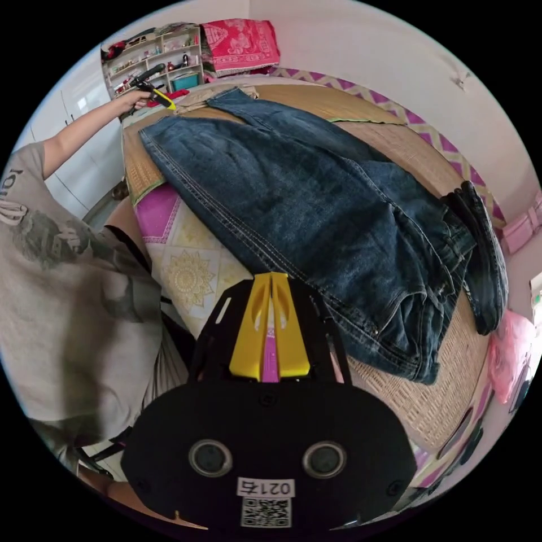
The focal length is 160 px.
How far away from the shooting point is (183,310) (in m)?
0.292

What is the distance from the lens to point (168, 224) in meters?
0.335

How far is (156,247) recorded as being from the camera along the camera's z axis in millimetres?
324

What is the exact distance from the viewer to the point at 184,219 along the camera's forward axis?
1.104 feet

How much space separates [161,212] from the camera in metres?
0.343

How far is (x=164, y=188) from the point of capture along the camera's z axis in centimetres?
35.9

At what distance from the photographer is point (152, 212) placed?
34.3 cm

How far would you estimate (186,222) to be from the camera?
334mm

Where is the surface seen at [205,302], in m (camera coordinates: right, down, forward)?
(-0.131, 0.047, 0.291)

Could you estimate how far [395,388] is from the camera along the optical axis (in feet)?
0.822

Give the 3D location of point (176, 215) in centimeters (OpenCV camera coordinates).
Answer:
(-24.3, -15.5, 34.0)
